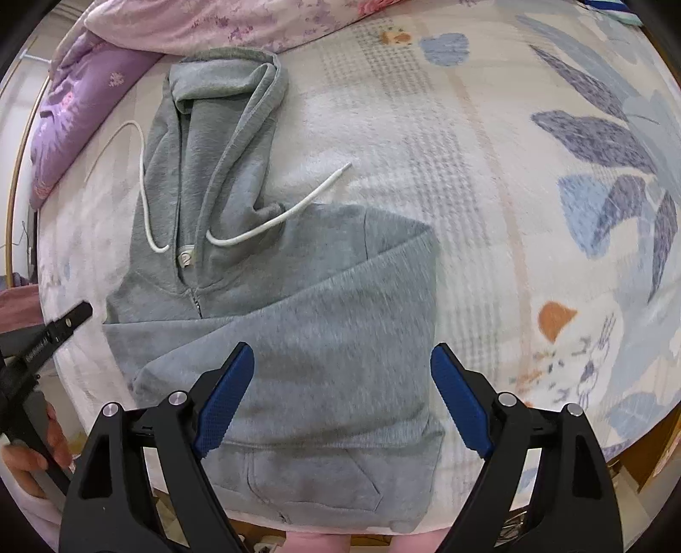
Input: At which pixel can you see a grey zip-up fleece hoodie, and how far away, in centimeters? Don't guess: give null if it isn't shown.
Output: (272, 323), 21 centimetres
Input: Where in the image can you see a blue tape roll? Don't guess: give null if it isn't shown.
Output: null
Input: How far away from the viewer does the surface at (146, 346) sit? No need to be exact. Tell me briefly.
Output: Roughly 26 centimetres from the viewpoint.
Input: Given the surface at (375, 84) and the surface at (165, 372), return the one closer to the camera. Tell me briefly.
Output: The nearer one is the surface at (375, 84).
